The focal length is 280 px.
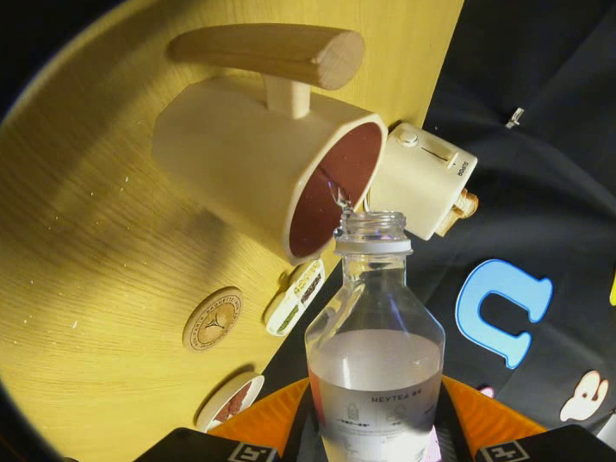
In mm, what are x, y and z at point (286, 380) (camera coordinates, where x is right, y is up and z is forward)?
(-81, -443, 652)

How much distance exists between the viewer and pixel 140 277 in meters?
0.17

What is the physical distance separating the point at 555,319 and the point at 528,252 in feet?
0.88

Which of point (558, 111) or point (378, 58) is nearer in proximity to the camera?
point (378, 58)

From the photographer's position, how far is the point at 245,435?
0.256ft

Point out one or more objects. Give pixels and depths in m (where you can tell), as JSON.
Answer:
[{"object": "round coaster", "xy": [213, 319], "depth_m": 0.269}, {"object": "table", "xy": [81, 225]}, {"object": "bottle", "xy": [376, 371], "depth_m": 0.086}, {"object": "thick wooden handle", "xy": [270, 53]}, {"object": "cup", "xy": [270, 168], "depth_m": 0.093}, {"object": "cream box-like appliance", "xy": [423, 177], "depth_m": 0.407}]

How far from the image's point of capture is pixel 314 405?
105mm

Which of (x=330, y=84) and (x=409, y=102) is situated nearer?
(x=330, y=84)

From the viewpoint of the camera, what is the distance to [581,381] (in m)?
0.45

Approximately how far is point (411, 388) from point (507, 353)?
2.554 feet

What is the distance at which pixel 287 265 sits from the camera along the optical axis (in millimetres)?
389

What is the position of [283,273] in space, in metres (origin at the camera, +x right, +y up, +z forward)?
(-0.036, -0.066, 0.388)

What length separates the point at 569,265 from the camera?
2.066ft

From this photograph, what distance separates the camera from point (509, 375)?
21.39 inches

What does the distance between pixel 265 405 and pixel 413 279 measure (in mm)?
687

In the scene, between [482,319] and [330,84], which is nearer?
[330,84]

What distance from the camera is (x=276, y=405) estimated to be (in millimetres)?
103

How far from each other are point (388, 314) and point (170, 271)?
0.572 ft
